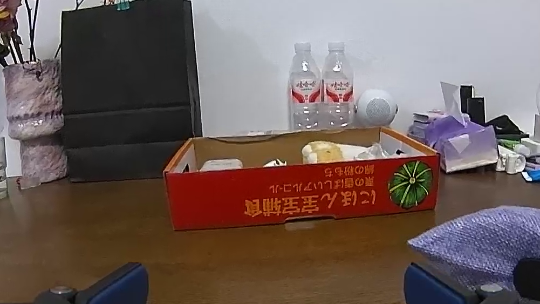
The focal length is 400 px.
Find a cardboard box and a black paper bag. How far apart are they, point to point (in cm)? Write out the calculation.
Cardboard box: at (257, 195), depth: about 45.0 cm
Black paper bag: at (128, 61), depth: about 66.2 cm
Difference in the image plane: about 32.6 cm
Depth difference = 66.2 - 45.0 = 21.2 cm
Straight-line distance = sqrt(difference in the image plane^2 + depth difference^2) = sqrt(32.6^2 + 21.2^2) = 38.9 cm
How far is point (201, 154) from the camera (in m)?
0.66
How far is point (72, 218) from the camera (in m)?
0.51
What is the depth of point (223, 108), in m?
0.81
